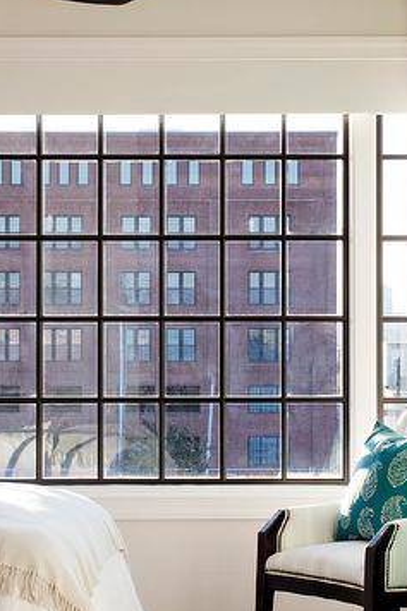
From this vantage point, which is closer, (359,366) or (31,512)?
(31,512)

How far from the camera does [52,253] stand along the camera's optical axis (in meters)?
5.77

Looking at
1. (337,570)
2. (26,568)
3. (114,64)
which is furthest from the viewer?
(114,64)

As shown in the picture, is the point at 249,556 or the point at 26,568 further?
the point at 249,556

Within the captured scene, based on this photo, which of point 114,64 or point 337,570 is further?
point 114,64

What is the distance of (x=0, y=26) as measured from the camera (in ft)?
18.4

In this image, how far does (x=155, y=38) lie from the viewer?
5.57 metres

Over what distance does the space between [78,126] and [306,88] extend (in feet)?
3.21

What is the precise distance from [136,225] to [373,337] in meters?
1.10

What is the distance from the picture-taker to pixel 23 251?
227 inches

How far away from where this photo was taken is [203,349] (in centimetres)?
575

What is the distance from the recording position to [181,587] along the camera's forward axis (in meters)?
5.59

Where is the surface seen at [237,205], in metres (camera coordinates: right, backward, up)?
(0.15, -5.76, 0.42)

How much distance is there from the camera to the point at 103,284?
18.9 ft

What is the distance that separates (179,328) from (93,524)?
5.15ft

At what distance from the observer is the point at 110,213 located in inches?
227

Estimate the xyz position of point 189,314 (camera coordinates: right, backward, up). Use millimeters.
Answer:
(-57, -5745, -40)

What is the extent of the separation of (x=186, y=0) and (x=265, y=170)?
0.77m

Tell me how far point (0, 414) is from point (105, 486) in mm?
536

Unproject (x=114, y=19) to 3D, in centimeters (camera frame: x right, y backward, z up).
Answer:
(-37, -559, 117)

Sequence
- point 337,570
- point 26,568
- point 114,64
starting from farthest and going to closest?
point 114,64, point 337,570, point 26,568

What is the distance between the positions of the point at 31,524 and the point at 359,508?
1682 mm

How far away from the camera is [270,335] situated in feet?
18.8
